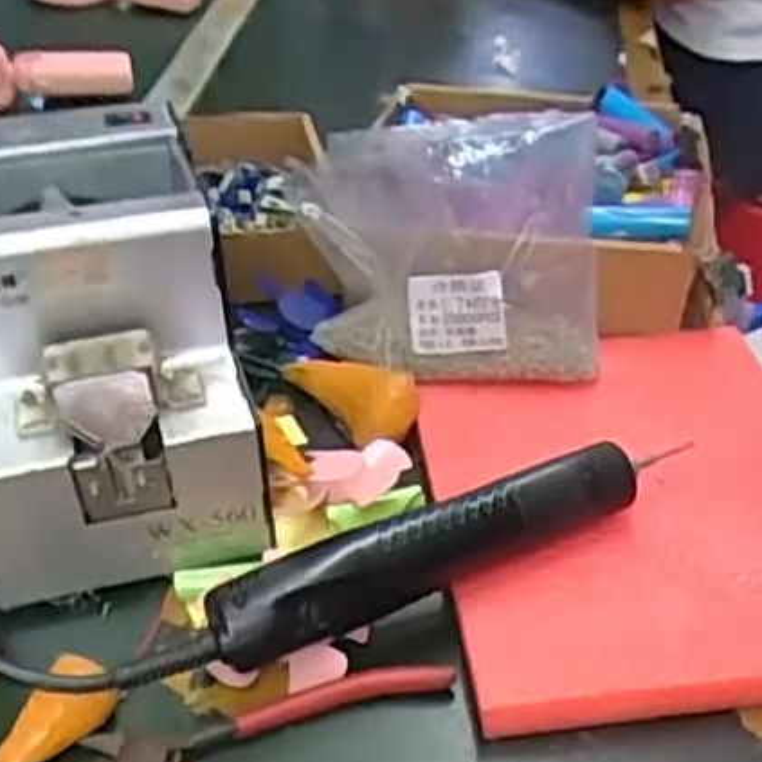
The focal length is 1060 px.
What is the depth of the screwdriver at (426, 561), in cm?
46.4
